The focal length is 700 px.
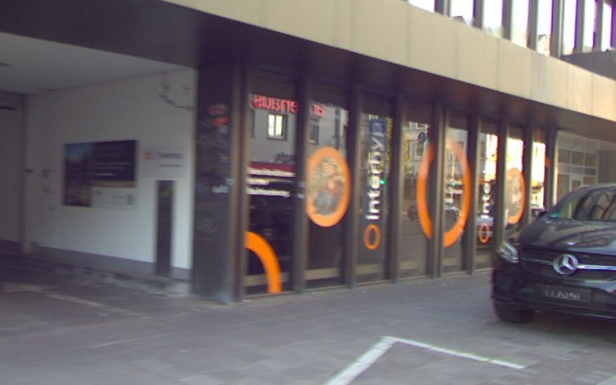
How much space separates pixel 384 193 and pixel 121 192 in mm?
4423

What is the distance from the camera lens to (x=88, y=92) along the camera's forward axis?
10.8 meters

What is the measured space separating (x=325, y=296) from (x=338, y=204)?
5.27ft

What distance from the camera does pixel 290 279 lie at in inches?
392

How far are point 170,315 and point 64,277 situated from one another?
339 centimetres

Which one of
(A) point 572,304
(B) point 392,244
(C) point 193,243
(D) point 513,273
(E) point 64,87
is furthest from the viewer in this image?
(B) point 392,244

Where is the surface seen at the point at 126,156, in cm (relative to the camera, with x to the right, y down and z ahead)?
(-270, -52, 1010)

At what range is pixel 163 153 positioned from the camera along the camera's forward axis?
31.4ft

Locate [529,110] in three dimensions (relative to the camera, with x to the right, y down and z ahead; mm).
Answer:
(4012, -1466, 14153)

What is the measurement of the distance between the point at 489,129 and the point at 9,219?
10.4m

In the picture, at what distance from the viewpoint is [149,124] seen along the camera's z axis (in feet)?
32.2

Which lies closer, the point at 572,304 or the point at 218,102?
the point at 572,304

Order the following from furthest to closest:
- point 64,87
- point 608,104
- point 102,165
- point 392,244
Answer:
point 608,104 > point 392,244 > point 64,87 > point 102,165

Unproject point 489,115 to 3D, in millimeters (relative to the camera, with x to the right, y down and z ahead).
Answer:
(3446, -1448, 14763)

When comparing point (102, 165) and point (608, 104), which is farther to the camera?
point (608, 104)

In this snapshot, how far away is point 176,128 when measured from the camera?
947cm

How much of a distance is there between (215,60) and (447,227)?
6.05m

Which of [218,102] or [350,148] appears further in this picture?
[350,148]

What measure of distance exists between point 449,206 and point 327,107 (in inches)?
134

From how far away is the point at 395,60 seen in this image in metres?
8.99

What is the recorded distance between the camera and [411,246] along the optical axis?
13.2 meters

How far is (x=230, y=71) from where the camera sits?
28.8 ft

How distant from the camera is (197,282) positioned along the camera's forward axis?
909cm
